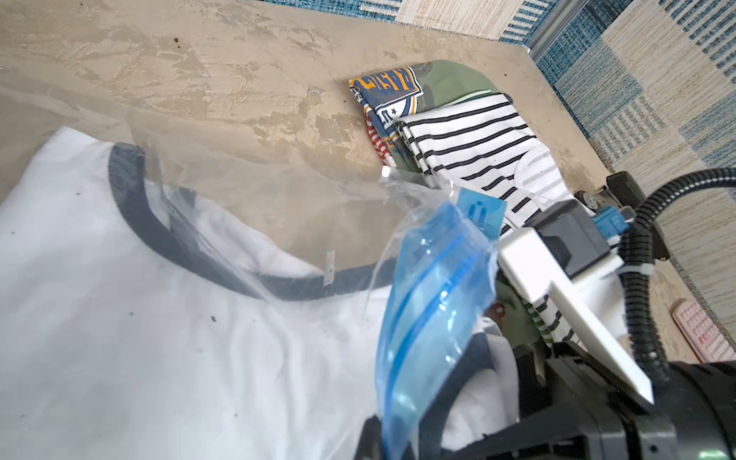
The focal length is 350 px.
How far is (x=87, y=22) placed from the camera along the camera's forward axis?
1.083 feet

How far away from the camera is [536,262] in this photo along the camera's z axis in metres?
0.153

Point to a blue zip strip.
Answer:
(437,298)

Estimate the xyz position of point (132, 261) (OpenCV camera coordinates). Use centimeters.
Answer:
(-15.4, 1.9, 23.7)

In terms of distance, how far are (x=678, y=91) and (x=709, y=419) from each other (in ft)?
1.991

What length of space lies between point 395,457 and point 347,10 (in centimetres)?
56.1

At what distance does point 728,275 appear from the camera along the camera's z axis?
1.702 ft

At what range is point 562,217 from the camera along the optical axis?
6.26 inches

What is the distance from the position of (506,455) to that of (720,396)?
0.325 feet

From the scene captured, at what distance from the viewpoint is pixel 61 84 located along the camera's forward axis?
11.48 inches

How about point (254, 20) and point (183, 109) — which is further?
point (254, 20)

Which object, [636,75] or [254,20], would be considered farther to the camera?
[636,75]

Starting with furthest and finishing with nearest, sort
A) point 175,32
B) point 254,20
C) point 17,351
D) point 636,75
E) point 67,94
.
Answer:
point 636,75
point 254,20
point 175,32
point 67,94
point 17,351

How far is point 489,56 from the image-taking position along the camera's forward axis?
624mm

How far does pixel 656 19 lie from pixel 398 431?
754mm

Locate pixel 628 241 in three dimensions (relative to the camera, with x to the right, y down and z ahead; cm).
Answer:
(12.4, 0.5, 15.9)

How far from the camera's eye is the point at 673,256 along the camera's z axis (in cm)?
57.2

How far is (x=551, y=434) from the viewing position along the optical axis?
141 mm
